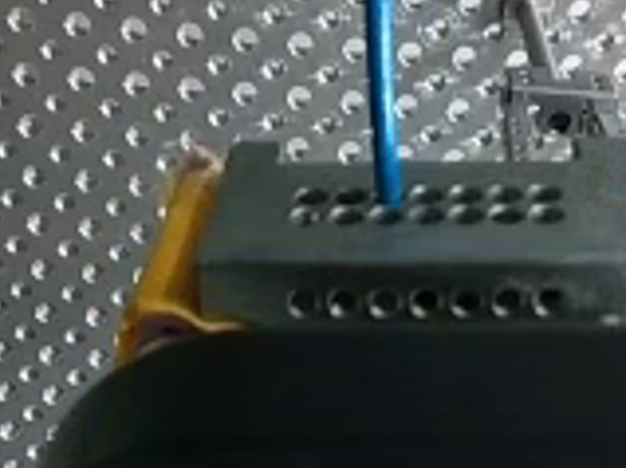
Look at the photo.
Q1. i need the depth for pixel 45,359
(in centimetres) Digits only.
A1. 50.6

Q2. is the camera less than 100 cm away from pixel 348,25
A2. yes

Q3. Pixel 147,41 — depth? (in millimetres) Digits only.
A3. 443

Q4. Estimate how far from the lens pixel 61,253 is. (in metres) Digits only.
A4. 0.484

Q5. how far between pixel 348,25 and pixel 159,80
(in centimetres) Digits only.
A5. 7.4

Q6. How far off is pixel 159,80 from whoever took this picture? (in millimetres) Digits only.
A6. 449

